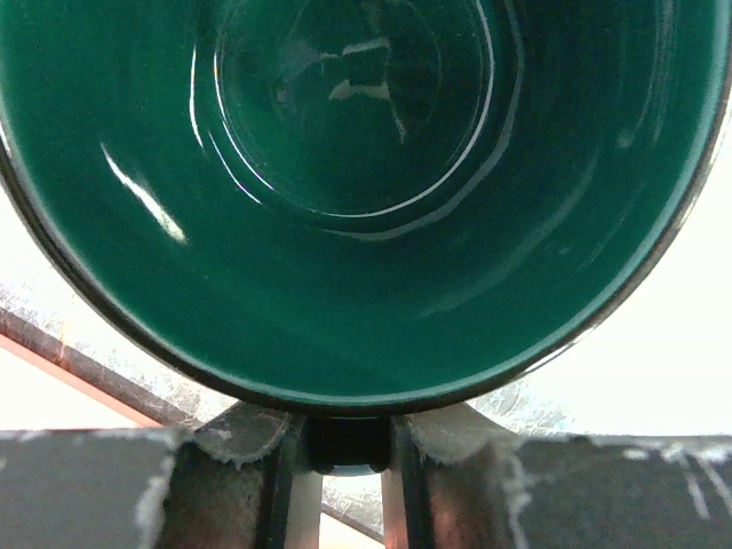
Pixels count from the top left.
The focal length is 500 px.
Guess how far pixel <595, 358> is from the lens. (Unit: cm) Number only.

18.3

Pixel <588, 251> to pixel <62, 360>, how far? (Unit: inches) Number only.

7.1

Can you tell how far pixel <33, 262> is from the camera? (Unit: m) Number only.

0.164

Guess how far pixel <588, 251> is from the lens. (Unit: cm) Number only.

8.9

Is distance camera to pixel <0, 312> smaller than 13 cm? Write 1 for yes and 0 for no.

0

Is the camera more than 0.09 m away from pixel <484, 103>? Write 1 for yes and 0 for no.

1

